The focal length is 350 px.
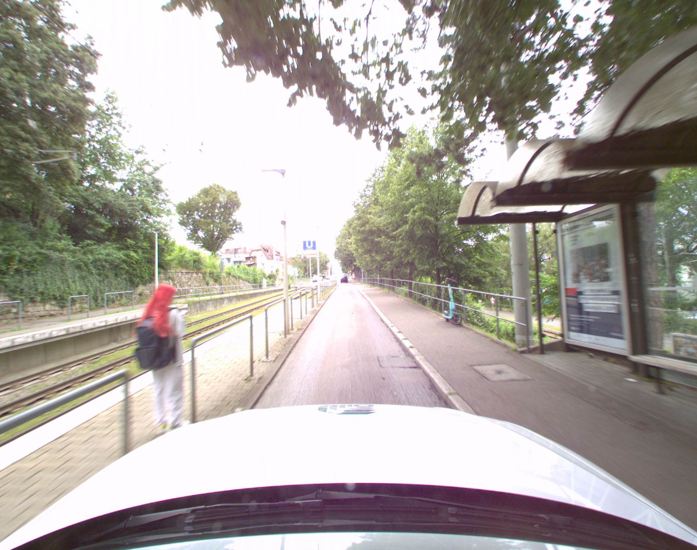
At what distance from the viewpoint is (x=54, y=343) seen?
11.3 meters

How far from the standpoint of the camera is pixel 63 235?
57.3ft

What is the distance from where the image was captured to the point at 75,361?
10347 mm

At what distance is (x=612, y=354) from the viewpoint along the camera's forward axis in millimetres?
4864

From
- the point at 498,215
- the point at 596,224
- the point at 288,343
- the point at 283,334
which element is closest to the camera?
the point at 596,224

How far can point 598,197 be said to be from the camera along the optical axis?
4.47 metres

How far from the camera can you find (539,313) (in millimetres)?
5948

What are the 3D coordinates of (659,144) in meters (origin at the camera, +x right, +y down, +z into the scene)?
(2.59, -1.07, 2.94)

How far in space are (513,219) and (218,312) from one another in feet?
71.9

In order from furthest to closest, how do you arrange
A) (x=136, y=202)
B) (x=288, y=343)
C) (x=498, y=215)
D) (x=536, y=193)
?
(x=136, y=202), (x=288, y=343), (x=498, y=215), (x=536, y=193)

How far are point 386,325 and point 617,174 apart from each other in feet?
25.3

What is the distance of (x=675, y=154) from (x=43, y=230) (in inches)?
872

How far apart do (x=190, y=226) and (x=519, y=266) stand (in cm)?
4624

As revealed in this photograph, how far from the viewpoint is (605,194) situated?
4472 millimetres

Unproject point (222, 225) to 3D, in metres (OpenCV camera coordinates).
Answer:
(-16.43, -6.37, 44.64)

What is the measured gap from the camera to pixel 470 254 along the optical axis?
45.2ft

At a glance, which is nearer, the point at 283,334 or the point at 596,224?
the point at 596,224

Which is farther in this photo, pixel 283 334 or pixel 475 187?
pixel 283 334

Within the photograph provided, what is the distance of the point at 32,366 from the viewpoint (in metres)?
10.4

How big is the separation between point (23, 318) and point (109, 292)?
4.98m

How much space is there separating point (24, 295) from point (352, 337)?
13730 mm

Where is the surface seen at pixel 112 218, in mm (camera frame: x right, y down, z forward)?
(-14260, -3360, 20550)

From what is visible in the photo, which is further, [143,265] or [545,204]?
[143,265]
